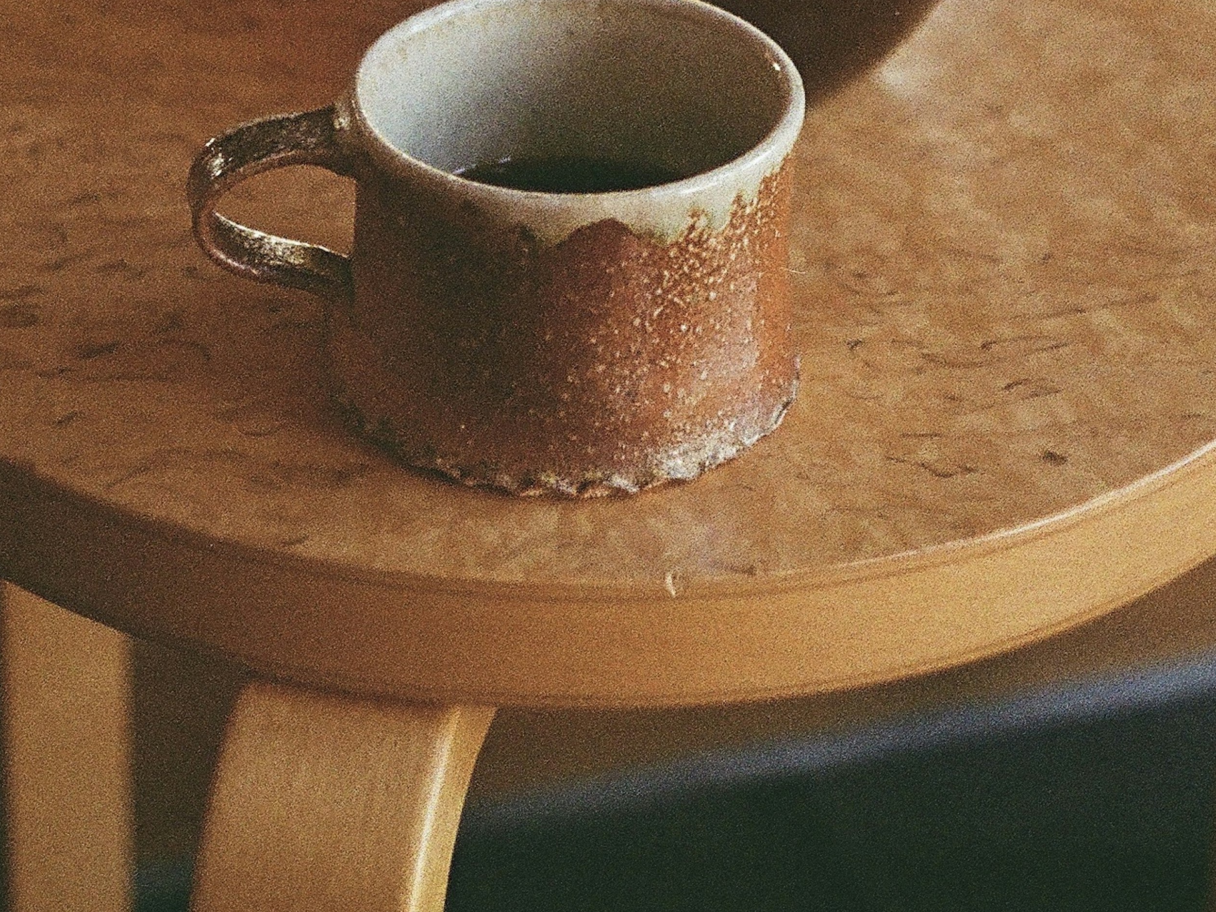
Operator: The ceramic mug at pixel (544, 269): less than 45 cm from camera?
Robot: No
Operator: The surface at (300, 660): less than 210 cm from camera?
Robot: Yes
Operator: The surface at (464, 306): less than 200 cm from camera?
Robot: Yes
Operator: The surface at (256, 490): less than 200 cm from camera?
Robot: Yes
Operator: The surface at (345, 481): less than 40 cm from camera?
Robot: No
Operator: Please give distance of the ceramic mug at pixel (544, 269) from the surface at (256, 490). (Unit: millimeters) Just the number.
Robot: 79
